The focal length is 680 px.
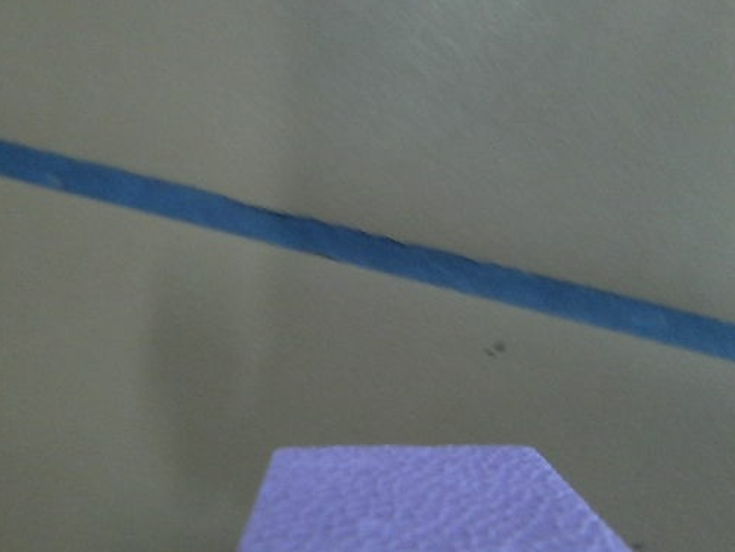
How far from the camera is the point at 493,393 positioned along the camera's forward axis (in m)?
0.191

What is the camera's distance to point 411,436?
7.49 inches

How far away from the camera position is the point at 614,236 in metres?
0.192

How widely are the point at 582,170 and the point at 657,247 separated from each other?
0.098ft

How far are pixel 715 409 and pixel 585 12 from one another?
0.117 m

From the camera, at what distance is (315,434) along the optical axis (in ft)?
0.622

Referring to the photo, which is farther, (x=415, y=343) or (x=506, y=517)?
(x=415, y=343)

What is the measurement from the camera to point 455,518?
0.329 ft

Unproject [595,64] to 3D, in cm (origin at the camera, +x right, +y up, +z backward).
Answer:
(6.4, 5.9, -19.3)

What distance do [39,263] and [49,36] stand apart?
6.5cm

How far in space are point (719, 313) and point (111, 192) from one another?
0.569 ft

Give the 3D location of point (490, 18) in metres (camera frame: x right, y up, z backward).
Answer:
(0.035, 0.073, -0.193)

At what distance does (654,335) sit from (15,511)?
7.27 inches

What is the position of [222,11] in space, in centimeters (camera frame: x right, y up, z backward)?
(-4.1, 7.5, -19.3)

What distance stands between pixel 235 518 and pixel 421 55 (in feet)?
0.458

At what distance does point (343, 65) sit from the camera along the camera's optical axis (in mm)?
193

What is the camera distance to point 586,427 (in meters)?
0.191

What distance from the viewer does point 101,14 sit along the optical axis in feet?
0.632

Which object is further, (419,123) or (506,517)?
(419,123)

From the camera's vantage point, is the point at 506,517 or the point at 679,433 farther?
the point at 679,433

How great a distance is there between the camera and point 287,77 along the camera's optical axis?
0.632 ft
